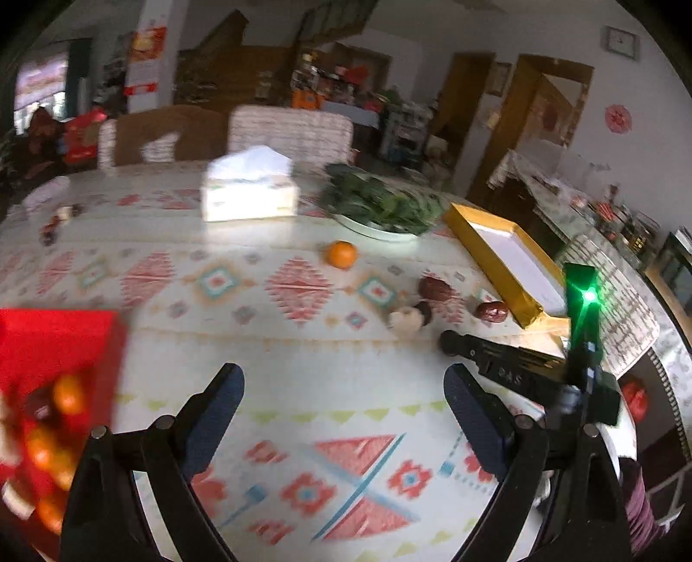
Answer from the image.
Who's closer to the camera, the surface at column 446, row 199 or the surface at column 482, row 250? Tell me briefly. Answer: The surface at column 482, row 250 is nearer the lens.
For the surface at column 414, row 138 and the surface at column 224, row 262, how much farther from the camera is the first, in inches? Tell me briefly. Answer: Roughly 118.0 in farther from the camera.
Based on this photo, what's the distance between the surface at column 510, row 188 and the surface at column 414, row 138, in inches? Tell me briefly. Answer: That's roughly 95.1 in.
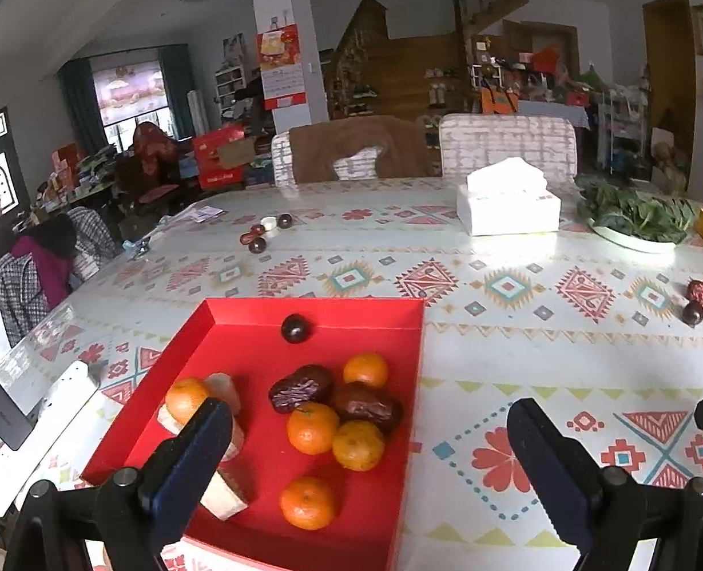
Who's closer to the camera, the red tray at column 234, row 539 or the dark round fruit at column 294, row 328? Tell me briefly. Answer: The red tray is nearer the lens.
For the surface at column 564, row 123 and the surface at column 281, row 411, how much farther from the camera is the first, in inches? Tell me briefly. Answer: Roughly 21.2 in farther from the camera.
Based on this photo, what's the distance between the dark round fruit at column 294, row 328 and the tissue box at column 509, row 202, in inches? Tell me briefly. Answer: That's roughly 12.7 in.
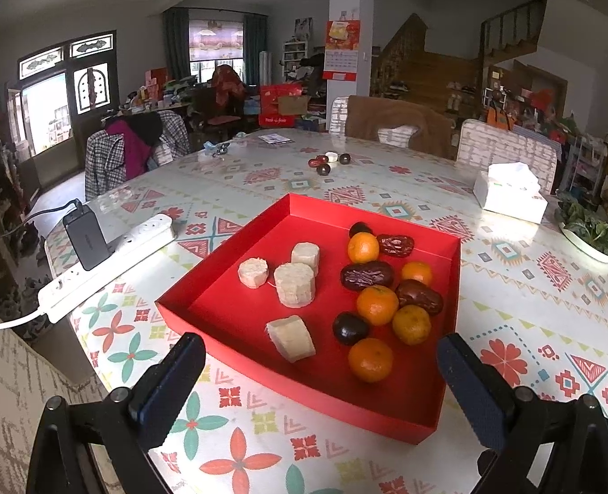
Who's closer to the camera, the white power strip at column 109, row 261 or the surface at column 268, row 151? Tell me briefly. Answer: The white power strip at column 109, row 261 is nearer the lens.
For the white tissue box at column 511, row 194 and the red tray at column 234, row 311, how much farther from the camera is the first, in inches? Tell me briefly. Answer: Roughly 5.4 in farther from the camera.
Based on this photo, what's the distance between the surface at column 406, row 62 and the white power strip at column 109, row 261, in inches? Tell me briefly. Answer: That's roughly 173.6 in.
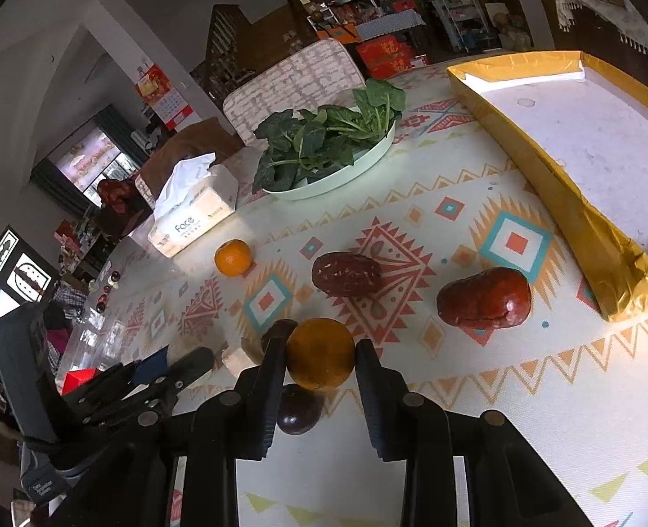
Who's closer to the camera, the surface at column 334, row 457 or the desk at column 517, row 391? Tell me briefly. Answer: The desk at column 517, row 391 is nearer the lens.
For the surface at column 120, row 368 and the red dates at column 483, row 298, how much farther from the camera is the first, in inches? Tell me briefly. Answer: Roughly 2.5 in farther from the camera.
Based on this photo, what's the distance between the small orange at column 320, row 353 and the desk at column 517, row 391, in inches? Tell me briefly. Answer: That's roughly 3.6 in.
